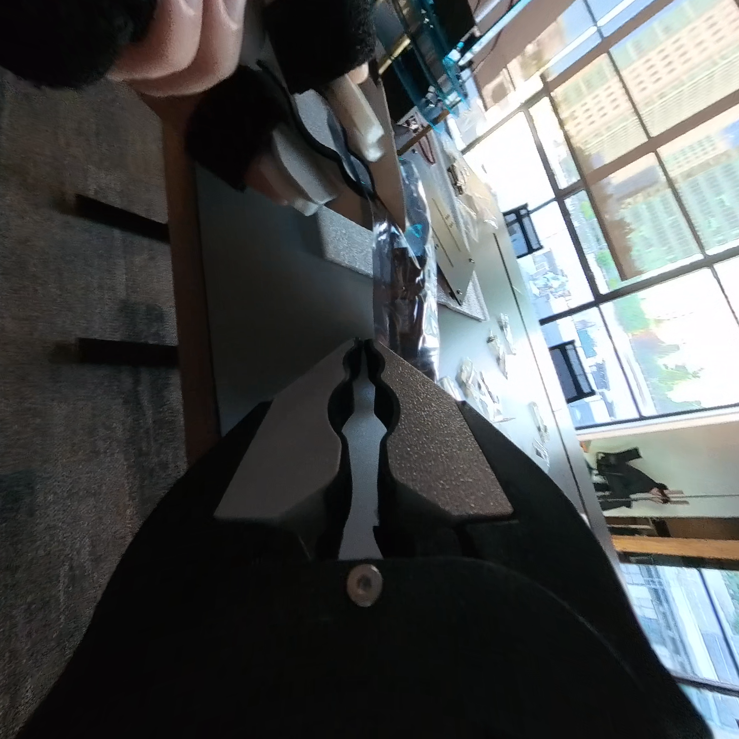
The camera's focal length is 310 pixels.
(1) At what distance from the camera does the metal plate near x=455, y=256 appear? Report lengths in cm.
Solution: 35.2 cm
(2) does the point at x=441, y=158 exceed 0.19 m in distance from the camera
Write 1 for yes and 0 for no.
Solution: 1
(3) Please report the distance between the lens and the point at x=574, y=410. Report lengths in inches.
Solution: 127.4 in
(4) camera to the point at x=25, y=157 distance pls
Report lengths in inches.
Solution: 37.1 in
